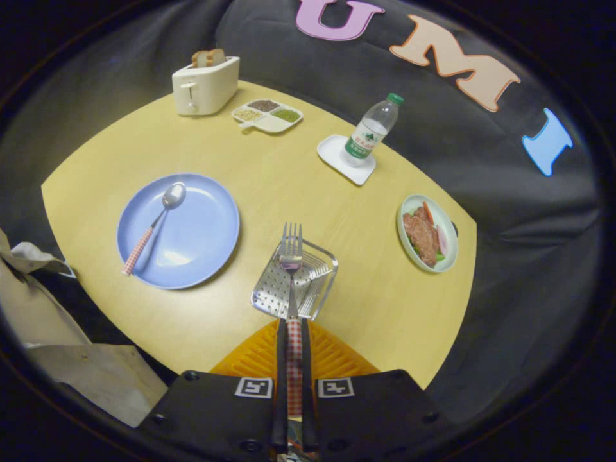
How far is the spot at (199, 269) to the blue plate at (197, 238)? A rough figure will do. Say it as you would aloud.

Six centimetres

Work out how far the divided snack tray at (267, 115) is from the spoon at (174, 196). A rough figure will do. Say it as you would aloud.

Thirty-three centimetres

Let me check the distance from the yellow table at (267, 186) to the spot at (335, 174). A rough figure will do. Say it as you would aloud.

Sixteen centimetres

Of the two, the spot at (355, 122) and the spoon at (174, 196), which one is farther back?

The spot at (355, 122)

